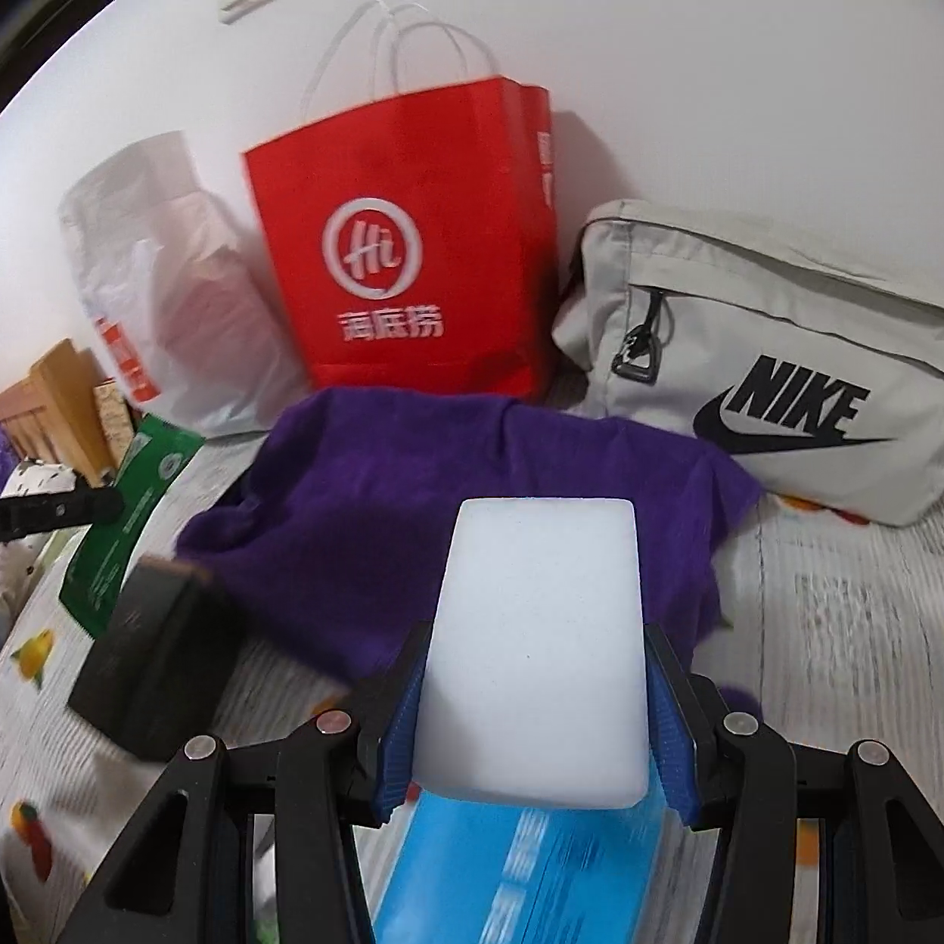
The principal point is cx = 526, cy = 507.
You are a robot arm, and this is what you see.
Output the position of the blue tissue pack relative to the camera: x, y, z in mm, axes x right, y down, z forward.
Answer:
(-13, 123, 114)
